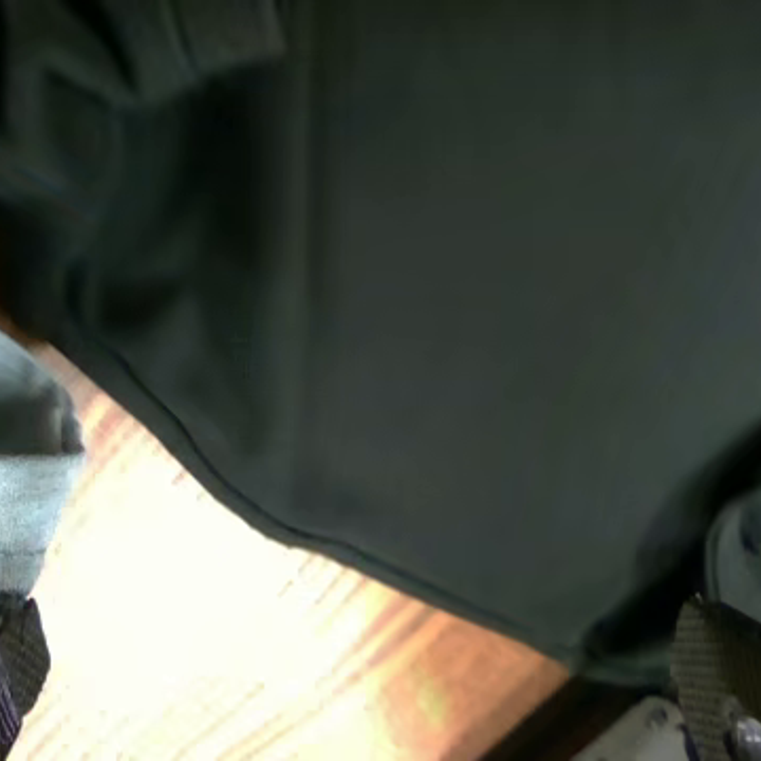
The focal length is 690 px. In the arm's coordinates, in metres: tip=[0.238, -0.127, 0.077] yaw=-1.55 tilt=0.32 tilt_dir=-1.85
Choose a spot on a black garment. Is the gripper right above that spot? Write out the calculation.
Black garment: at (518, 273)
Where the gripper would land: (264, 377)
Gap right in the image ~ 0.071 m
Gap up in the image ~ 0.012 m
Image right, in the arm's axes = (cos(yaw), sin(yaw)) = (cos(-1.55), sin(-1.55)) = (0.021, -1.000)
Image up, in the arm's axes = (-sin(yaw), cos(yaw)) = (1.000, 0.021)
Move = gap right * image right + gap up * image up = 0.071 * (0.021, -1.000) + 0.012 * (1.000, 0.021) = (0.013, -0.071) m
Target = tip + move = (0.238, -0.127) + (0.013, -0.071) = (0.251, -0.198) m
Distance to move = sqrt(0.013**2 + (-0.071)**2) = 0.072 m
Lined up (within 0.02 m)? 0.072 >= 0.02, so no
